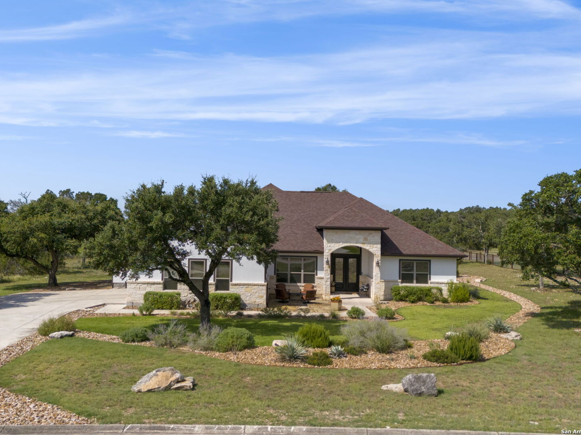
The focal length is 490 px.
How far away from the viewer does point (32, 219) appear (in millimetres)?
33424

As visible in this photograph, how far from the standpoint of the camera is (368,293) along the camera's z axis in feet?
100

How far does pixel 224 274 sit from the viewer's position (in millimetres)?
25713

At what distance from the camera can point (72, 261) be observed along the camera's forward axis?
6816 cm

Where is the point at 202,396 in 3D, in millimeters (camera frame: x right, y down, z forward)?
(-2030, 4132, 11226)

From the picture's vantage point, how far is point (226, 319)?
22.5 m

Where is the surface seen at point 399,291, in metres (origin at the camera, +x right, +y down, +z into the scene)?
(6.16, 4.23, 28.39)

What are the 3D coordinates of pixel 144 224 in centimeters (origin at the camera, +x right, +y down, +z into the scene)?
(-518, 27, 1721)

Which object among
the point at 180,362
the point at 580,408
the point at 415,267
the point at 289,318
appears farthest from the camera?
the point at 415,267

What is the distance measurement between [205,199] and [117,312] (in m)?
9.50

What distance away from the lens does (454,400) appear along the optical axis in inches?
450

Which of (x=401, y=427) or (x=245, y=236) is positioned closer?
(x=401, y=427)

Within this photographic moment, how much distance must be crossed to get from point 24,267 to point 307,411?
142 ft

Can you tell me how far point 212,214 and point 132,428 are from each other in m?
9.53

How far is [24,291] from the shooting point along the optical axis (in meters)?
31.6

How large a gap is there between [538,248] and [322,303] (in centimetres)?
1155

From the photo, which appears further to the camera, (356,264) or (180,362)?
(356,264)

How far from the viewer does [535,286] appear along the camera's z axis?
3571 cm

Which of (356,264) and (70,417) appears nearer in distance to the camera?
(70,417)

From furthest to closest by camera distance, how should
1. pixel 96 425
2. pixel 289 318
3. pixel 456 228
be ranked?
pixel 456 228 > pixel 289 318 > pixel 96 425

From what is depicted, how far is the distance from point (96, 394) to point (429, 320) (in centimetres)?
1577

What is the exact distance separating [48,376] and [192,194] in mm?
7900

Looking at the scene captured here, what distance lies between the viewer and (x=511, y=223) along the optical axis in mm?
20842
